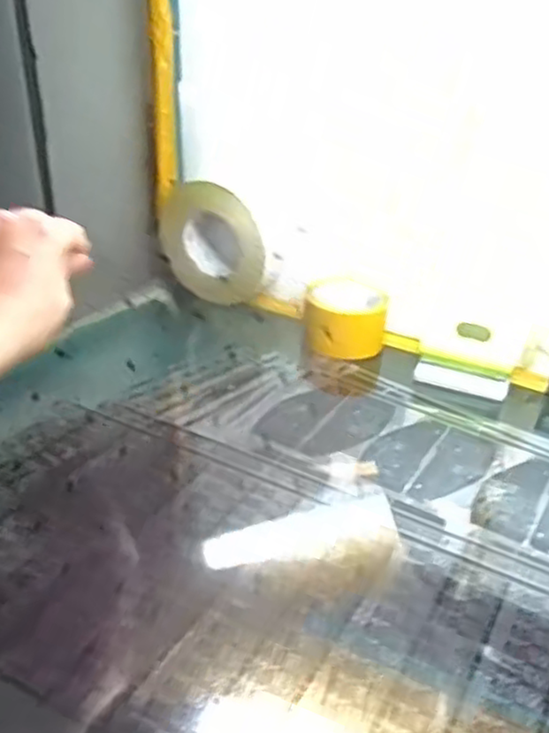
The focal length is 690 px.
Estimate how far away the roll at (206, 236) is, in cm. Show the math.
Edges: (212, 182), (212, 304)
Actual size ≈ 14.3 cm
Size in pixels = 304 − 182 = 122 px
Depth = focal length × actual size ÷ size in pixels = 690 × 14.3 ÷ 122 = 80.9 cm
